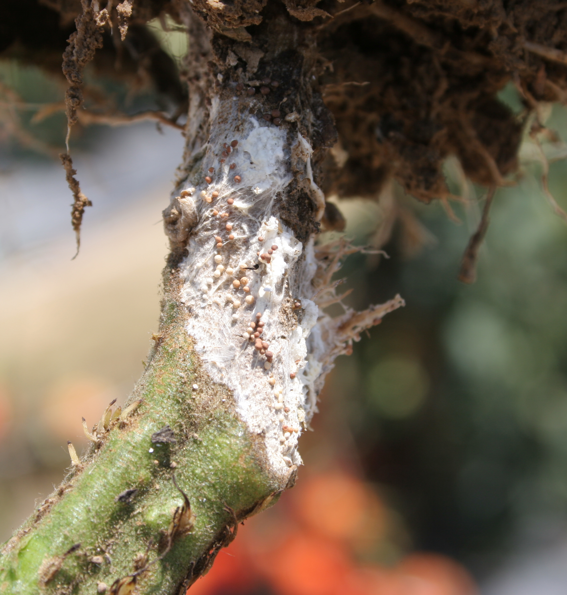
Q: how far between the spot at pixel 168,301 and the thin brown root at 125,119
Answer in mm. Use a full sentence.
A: The estimated distance from the thin brown root at 125,119 to the spot at pixel 168,301 is 51 mm.
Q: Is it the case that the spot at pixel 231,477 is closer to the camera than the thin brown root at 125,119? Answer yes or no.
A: Yes
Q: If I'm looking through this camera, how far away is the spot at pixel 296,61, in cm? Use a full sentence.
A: In this image, the depth of the spot at pixel 296,61 is roughly 11.6 cm.
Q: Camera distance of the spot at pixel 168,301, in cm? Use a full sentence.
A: From the viewpoint of this photo, the spot at pixel 168,301 is 11.5 cm away.
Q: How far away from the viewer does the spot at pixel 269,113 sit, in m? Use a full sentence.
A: From the viewpoint of this photo, the spot at pixel 269,113 is 0.115 m away.
